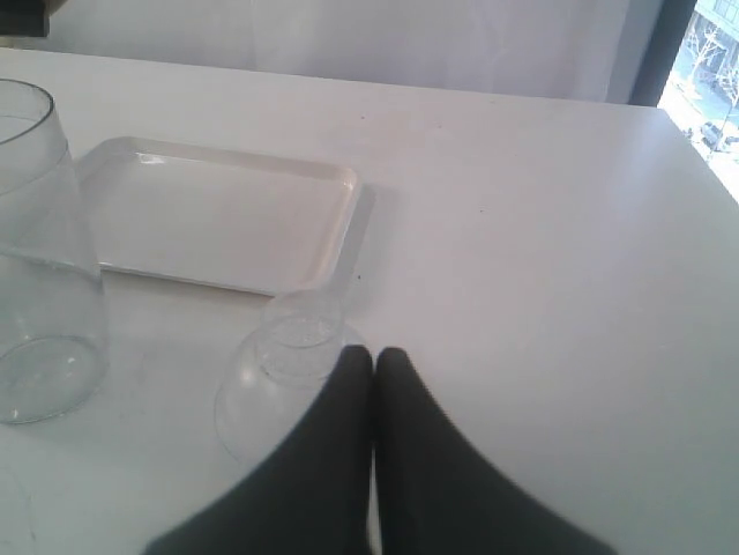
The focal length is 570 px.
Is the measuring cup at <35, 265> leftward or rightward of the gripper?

Left, I think.

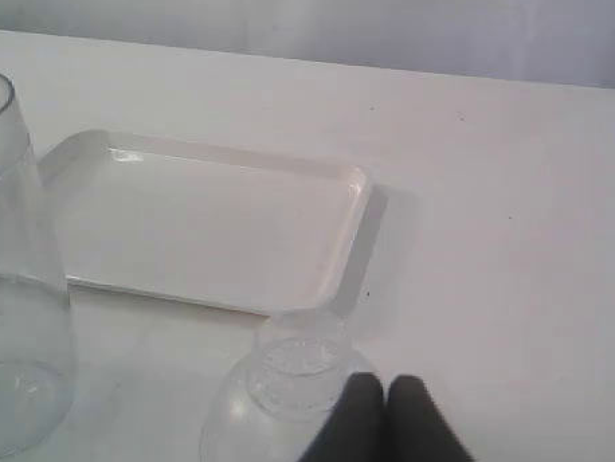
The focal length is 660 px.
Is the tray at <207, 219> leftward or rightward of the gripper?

Left, I think.

